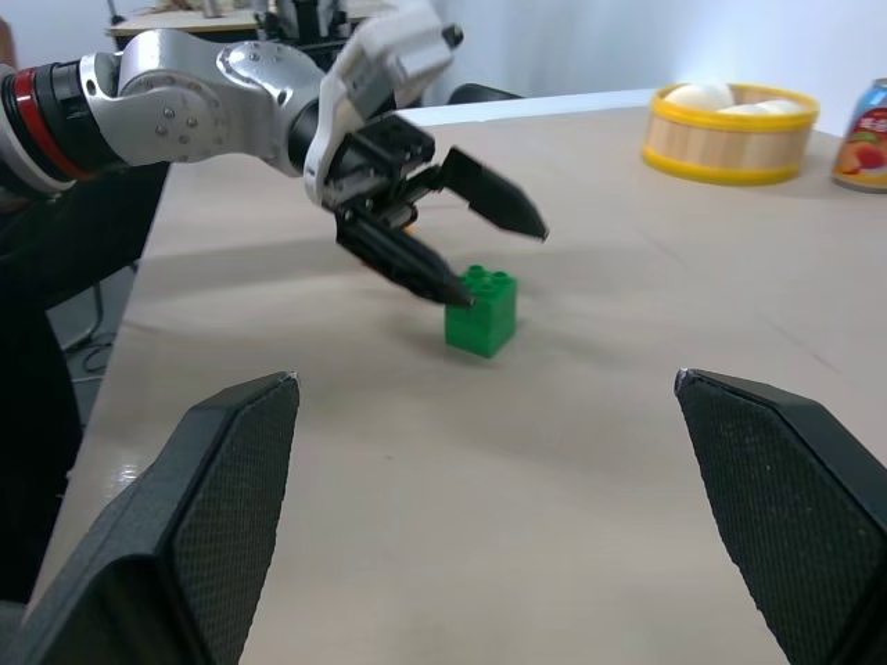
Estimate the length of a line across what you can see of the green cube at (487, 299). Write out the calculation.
Actual span: about 4.8 cm
Edge pixels: (468, 352), (498, 270)
Span in pixels = sqrt((498 - 468)^2 + (352 - 270)^2) = 87 px
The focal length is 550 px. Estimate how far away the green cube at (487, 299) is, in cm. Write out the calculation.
Depth = focal length * actual span / span in pixels = 550 * 4.8 / 87 = 30.3 cm
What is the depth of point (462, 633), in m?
0.176
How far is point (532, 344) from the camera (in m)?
0.310
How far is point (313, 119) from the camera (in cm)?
28.7
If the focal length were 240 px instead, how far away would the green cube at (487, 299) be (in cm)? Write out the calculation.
Depth = focal length * actual span / span in pixels = 240 * 4.8 / 87 = 13.2 cm
